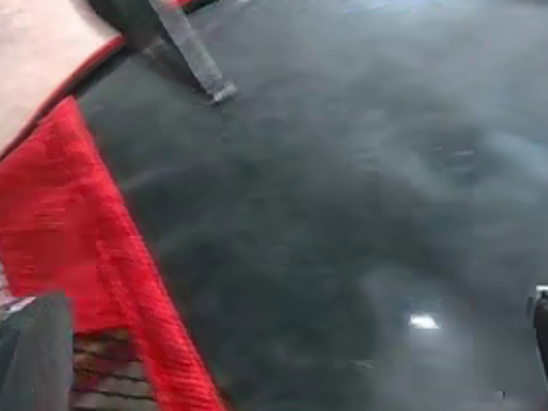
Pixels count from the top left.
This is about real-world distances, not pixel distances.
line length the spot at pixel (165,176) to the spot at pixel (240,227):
0.023 metres
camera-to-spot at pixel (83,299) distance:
0.160 metres
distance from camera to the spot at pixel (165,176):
0.176 metres
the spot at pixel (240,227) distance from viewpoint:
0.166 metres
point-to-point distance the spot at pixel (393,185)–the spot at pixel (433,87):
0.029 metres
